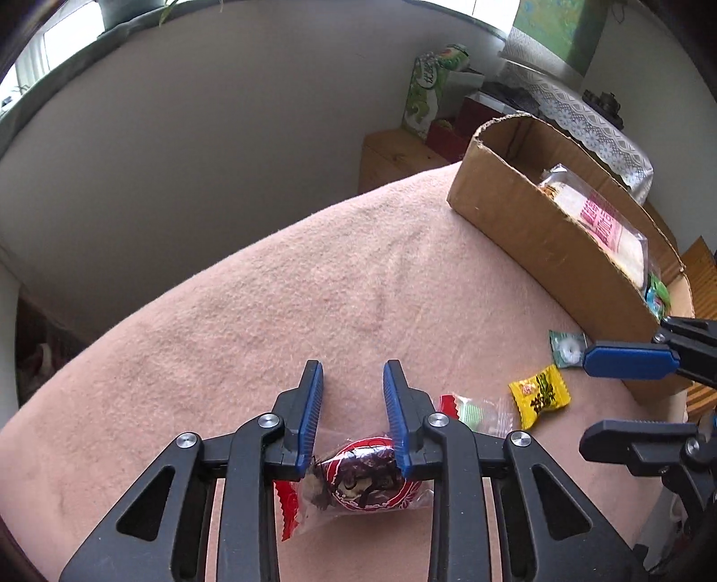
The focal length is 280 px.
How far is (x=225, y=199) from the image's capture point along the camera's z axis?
558mm

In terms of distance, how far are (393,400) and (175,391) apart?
0.107 metres

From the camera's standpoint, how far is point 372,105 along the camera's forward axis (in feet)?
1.966

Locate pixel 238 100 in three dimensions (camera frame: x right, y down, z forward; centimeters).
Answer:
(-21.7, -37.4, 38.9)

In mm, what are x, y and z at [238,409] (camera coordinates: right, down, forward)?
(-55, 53, 116)

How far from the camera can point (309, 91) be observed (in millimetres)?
466

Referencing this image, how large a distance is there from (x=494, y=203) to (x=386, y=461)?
0.160 m

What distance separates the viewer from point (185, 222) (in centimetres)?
52.4

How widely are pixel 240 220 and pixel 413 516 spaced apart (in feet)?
2.275

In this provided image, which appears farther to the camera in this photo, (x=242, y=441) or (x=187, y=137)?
(x=187, y=137)

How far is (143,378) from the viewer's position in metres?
0.114

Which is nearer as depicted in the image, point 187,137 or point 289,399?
point 289,399

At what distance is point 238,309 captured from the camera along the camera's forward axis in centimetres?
13.9

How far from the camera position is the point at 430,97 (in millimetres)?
584

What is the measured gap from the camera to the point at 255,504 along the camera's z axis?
0.047m

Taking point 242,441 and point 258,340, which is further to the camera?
point 258,340
